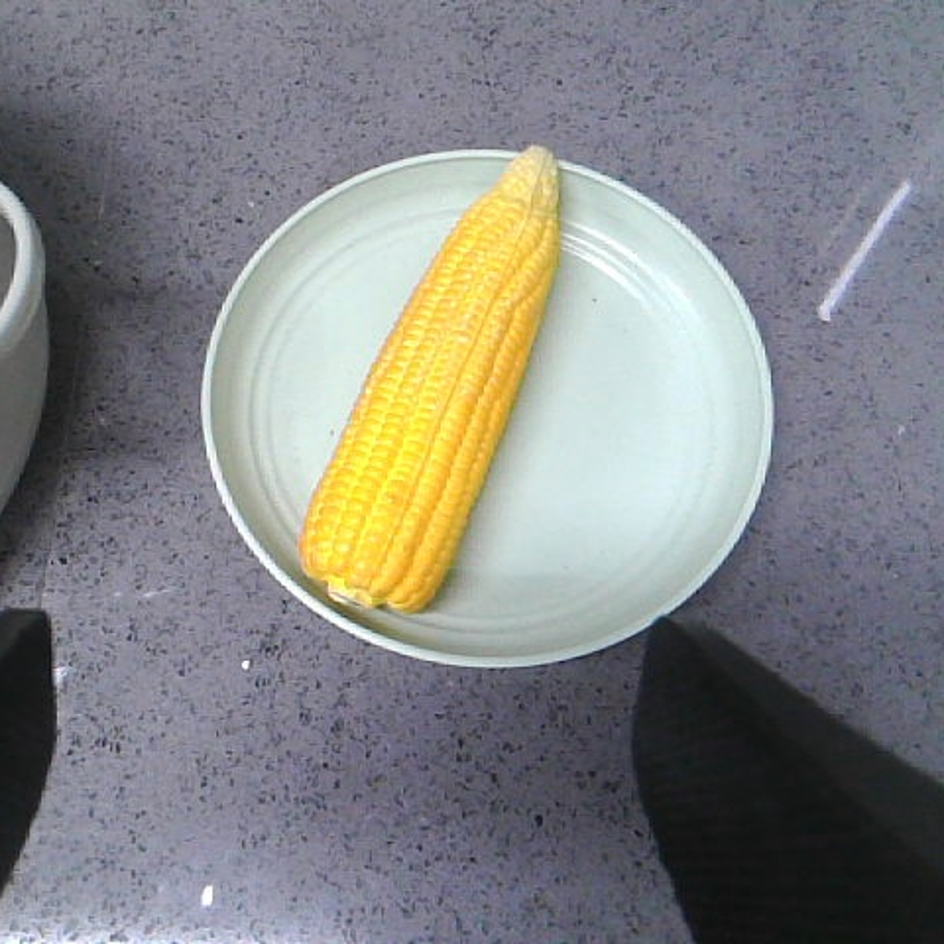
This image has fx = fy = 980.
Query: How much lateral travel brings the tool tip in line with the white plate? [inches] Round it. Just the number. Count left as positive.
Result: -4
Query: distance from camera to the taller cob at [392, 500]? [inches] Round it. Just the number.
Result: 12
Query: The white plate — how far ahead of the fingertips along the approach axis? [inches] Round it. Just the number.
Result: 8
Query: Align with the taller cob at [392, 500]: left or right?
Result: right
